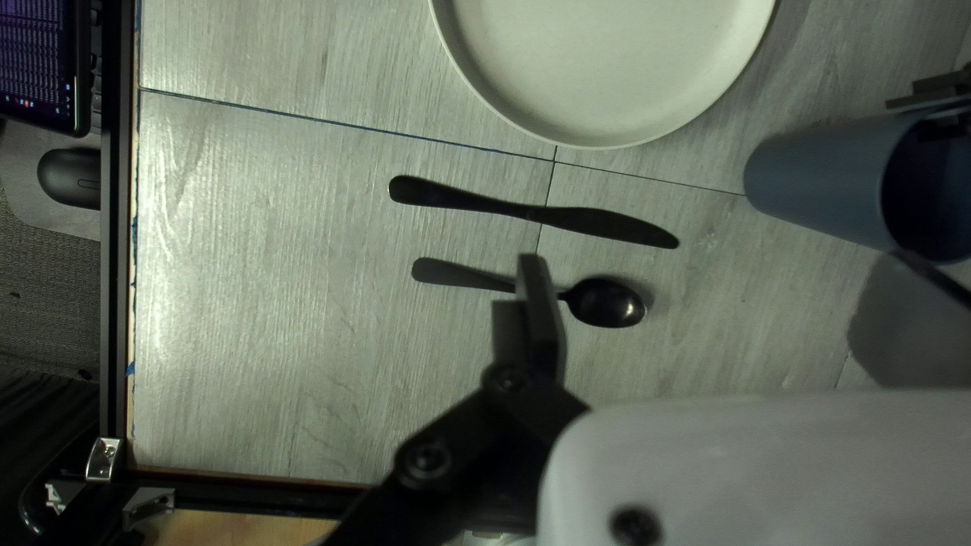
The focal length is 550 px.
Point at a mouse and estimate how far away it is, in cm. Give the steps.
Location: (69, 178)
Opposite edges: (68, 148), (68, 205)
Span in pixels = 205 - 148 = 57 px
Physical span ≈ 8.7 cm
Depth = focal length × physical span / span in pixels = 550 × 8.7 / 57 = 83.9 cm
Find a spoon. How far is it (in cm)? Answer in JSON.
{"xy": [607, 302], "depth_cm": 45.7}
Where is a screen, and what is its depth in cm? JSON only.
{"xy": [41, 65], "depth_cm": 36.5}
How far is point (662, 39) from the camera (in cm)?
40.7
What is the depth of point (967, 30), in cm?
43.0
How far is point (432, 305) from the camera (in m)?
0.45
